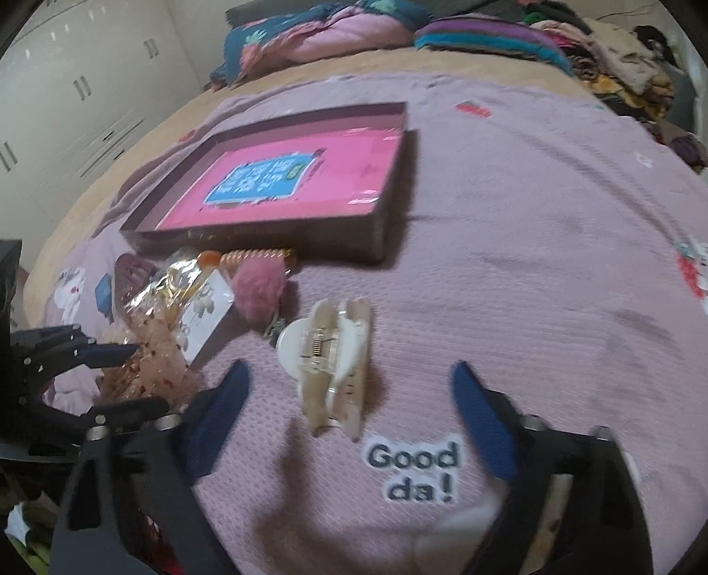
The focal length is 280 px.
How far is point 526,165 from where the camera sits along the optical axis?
0.708 ft

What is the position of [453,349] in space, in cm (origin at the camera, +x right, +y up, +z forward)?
(5.1, -3.2, 13.7)

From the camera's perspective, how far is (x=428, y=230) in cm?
19.1

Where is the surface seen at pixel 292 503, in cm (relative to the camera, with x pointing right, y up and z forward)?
(-3.0, -10.6, 10.7)

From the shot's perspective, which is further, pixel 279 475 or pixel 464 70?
pixel 464 70

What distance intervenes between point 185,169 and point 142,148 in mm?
841

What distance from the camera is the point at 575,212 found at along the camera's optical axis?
0.564ft

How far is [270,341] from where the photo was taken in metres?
0.165

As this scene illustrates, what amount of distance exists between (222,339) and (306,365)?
0.272ft

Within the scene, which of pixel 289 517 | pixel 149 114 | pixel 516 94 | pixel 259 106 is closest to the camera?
pixel 289 517

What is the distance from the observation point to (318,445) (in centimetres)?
12.4

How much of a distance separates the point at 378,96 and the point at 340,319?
0.431 m

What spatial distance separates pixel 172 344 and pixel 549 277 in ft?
0.815

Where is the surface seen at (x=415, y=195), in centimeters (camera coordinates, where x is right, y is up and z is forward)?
(5.0, 7.5, 21.8)

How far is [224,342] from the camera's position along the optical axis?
0.559ft

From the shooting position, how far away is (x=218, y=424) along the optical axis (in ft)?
0.259

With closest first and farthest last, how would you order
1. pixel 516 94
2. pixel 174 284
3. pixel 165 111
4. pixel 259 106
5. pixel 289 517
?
pixel 289 517 < pixel 174 284 < pixel 516 94 < pixel 259 106 < pixel 165 111

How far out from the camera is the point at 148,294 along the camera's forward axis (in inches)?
7.43

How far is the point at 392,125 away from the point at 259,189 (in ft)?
0.582

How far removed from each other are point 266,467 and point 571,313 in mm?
190

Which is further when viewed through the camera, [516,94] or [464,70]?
[464,70]

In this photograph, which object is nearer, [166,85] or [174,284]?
[174,284]

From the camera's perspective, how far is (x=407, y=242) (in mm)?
189
